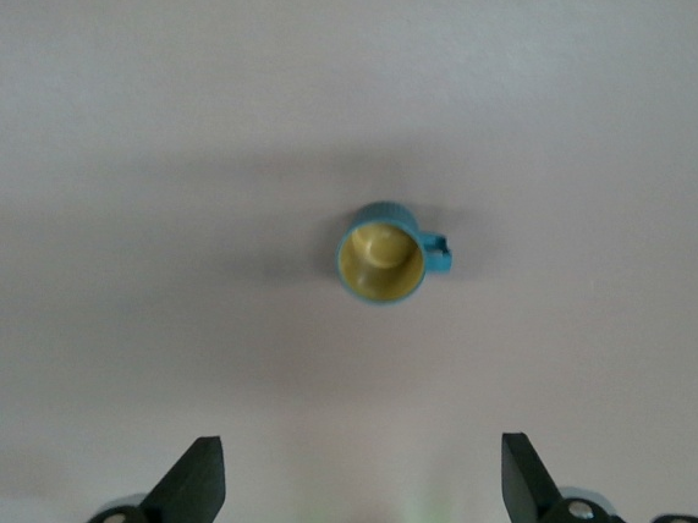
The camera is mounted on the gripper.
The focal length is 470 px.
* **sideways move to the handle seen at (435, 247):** Right 6 centimeters
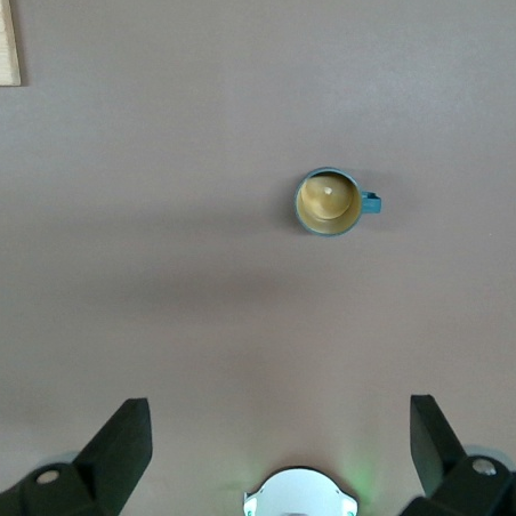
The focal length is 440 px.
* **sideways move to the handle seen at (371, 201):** Right 10 centimeters
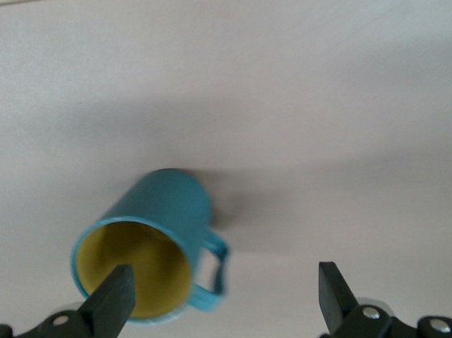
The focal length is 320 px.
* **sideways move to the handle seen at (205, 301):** Left 2 centimeters
